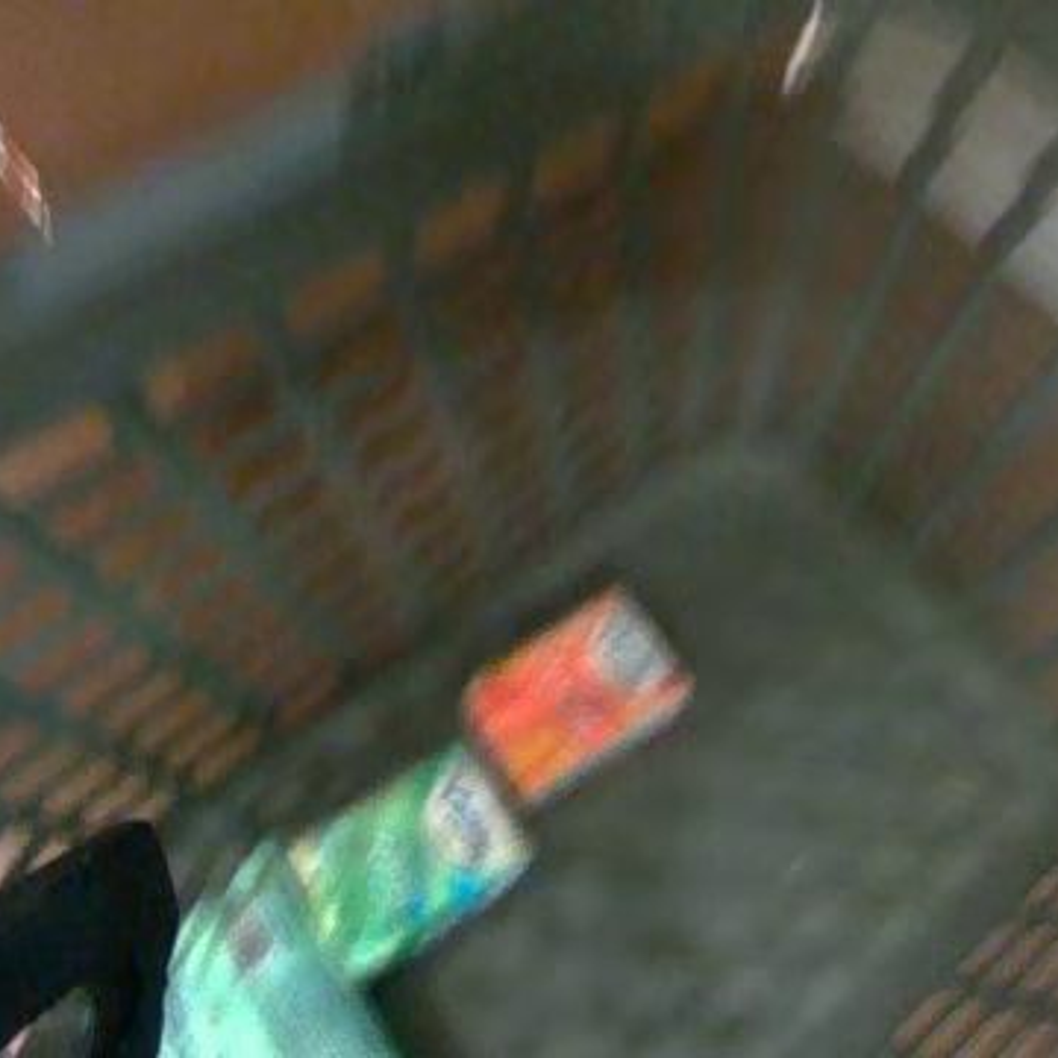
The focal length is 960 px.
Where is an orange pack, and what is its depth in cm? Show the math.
Position in the image: (586, 689)
Edge pixels: (489, 750), (663, 640)
Size in the image = √((663 − 489)² + (750 − 640)²) = 206 px
Actual size ≈ 8.1 cm
Depth = focal length × actual size / size in the image = 960 × 8.1 / 206 = 37.7 cm
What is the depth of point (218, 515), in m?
0.260
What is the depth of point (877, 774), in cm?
39.5
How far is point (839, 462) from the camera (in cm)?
41.1
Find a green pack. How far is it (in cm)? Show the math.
Position in the image: (409, 862)
Edge pixels: (315, 921), (502, 805)
Size in the image = √((502 − 315)² + (921 − 805)²) = 220 px
Actual size ≈ 7.6 cm
Depth = focal length × actual size / size in the image = 960 × 7.6 / 220 = 33.2 cm
